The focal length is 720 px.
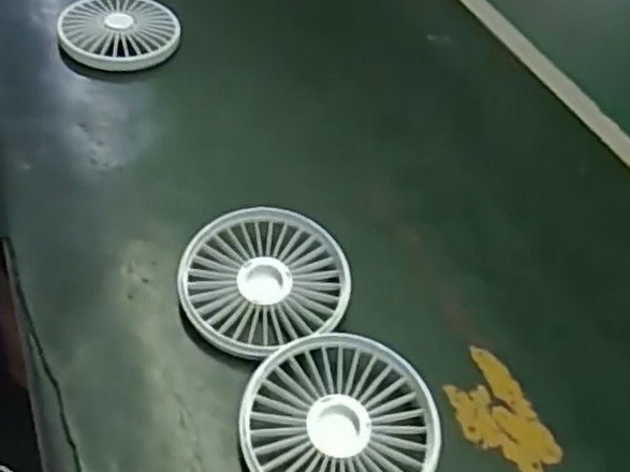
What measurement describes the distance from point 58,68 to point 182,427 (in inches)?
11.19

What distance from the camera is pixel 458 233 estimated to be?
1.430ft

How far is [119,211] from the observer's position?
0.42 metres

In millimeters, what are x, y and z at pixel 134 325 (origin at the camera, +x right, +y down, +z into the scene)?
(-93, 46, 370)

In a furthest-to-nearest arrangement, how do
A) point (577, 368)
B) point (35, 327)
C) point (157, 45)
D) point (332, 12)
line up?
1. point (332, 12)
2. point (157, 45)
3. point (577, 368)
4. point (35, 327)

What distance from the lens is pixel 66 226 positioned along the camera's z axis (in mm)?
402

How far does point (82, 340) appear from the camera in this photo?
360 mm

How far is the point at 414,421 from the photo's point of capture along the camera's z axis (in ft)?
1.12

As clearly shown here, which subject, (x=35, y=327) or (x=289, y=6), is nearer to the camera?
(x=35, y=327)

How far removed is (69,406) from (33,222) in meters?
0.12

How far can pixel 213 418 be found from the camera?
0.34m

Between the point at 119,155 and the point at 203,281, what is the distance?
12.2cm

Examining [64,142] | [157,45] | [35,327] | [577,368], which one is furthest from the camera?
[157,45]

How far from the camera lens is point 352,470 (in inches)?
12.87

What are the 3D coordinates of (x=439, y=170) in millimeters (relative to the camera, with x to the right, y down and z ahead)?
(79, -42, 455)

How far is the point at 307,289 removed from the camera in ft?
1.28

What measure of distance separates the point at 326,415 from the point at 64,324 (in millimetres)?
140

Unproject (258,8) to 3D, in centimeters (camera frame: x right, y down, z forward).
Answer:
(-4.8, -19.3, 59.7)

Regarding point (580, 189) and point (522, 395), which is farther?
point (580, 189)

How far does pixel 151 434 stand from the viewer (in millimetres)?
330

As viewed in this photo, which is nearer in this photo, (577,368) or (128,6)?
(577,368)

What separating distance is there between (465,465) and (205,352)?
13.4 cm
